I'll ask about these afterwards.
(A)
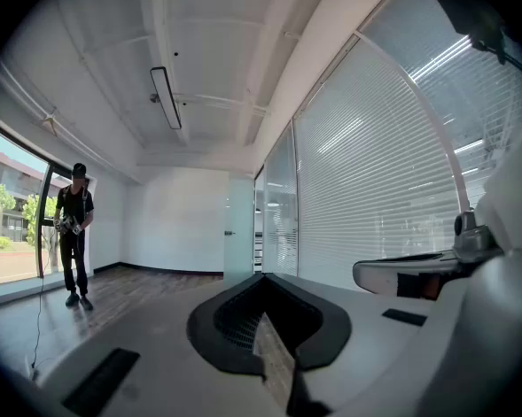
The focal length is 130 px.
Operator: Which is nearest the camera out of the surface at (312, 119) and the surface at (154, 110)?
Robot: surface at (312, 119)
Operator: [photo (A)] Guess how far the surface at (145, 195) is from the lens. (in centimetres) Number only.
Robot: 257
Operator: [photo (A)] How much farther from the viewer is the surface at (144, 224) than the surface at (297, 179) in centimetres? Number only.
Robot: 122
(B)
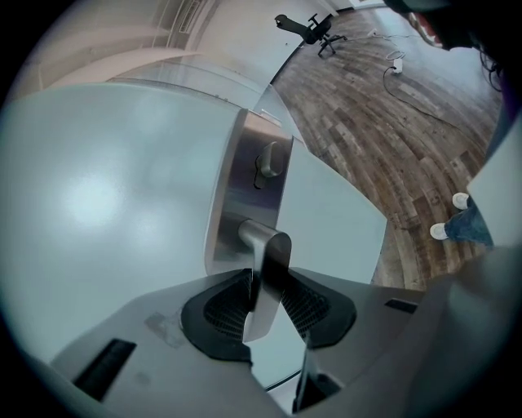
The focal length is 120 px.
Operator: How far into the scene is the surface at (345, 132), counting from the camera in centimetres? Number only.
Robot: 99
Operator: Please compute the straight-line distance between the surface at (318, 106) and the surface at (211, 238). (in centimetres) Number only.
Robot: 205
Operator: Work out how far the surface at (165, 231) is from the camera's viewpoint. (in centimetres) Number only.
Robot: 36
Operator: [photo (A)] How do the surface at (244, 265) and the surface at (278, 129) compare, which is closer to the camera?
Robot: surface at (278, 129)
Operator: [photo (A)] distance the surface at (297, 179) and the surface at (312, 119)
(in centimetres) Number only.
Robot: 59
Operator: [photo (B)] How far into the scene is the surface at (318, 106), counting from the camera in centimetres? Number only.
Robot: 134
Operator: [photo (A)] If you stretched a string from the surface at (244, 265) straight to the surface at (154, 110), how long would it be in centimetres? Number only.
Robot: 373
